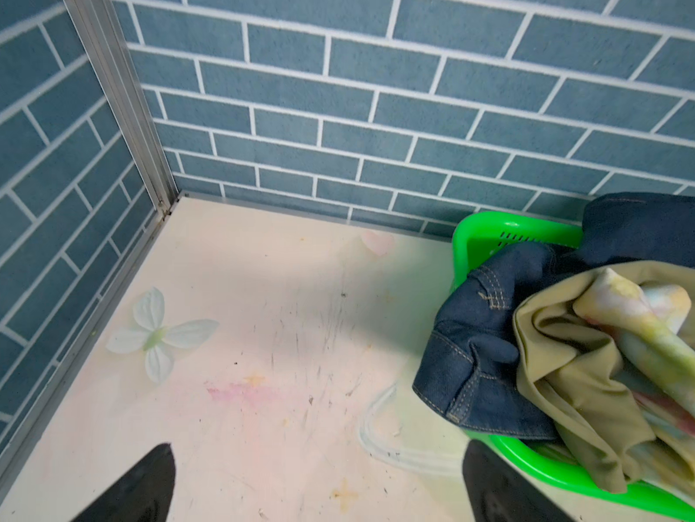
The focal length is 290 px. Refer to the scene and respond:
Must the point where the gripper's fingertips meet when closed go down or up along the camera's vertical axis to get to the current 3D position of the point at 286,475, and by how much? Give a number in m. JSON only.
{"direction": "down", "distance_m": 0.131}

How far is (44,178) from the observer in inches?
11.14

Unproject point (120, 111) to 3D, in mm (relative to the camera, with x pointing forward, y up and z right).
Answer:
(367, 184, -299)

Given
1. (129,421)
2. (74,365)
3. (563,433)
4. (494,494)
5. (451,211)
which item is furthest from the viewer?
(451,211)

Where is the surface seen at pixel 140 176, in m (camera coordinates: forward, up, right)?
(0.435, 0.123, -0.325)

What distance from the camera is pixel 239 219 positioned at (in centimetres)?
44.4

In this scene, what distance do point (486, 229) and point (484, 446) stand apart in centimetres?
33.2

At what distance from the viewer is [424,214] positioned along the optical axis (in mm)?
486

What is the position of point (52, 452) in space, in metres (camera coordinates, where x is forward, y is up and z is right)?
(0.233, -0.165, -0.275)

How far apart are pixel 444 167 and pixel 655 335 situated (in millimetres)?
269

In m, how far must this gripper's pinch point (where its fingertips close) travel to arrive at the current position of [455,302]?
0.204

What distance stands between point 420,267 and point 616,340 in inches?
8.83

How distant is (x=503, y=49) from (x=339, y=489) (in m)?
0.431

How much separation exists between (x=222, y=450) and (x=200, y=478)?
27mm

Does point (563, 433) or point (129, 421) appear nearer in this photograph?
point (563, 433)

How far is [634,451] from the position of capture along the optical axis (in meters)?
0.231

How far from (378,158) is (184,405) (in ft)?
1.208

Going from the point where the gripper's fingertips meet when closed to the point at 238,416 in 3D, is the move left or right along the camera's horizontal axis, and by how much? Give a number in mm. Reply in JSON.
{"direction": "left", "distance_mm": 102}

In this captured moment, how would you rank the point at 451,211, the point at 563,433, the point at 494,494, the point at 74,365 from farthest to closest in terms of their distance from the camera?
the point at 451,211
the point at 74,365
the point at 563,433
the point at 494,494

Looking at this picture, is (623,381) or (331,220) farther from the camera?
(331,220)

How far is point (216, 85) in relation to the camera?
1.148ft

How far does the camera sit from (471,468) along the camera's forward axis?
0.086 meters

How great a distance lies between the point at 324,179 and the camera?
0.447 meters

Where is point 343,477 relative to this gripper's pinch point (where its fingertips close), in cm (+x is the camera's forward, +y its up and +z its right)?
(17.8, -13.6, 0.6)

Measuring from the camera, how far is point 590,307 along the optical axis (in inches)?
10.44

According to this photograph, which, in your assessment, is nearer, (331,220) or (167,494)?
(167,494)

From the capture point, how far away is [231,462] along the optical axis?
0.257 meters
